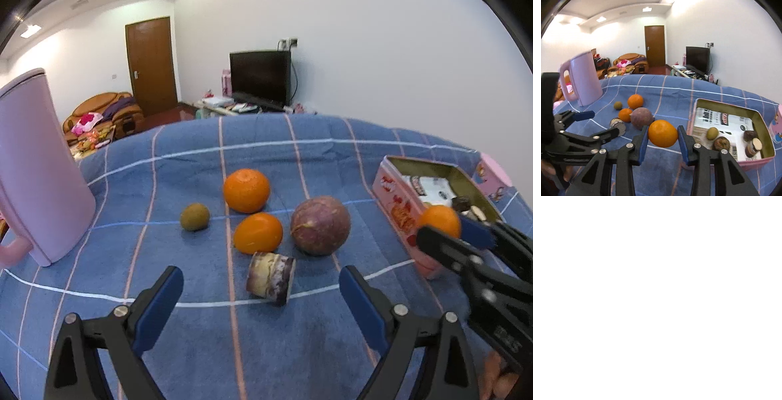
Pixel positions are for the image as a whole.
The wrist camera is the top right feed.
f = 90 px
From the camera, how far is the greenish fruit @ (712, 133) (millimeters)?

156 millimeters.

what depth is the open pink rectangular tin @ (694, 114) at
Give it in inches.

It's about 6.5 inches away.

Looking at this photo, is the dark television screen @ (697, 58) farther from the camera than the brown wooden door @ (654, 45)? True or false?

false

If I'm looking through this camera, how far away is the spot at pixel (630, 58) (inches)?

Looks like 126.9 inches.

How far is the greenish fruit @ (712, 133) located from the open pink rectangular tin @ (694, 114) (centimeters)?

Around 5.5 centimeters, point to point.

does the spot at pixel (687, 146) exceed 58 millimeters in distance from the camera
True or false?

true

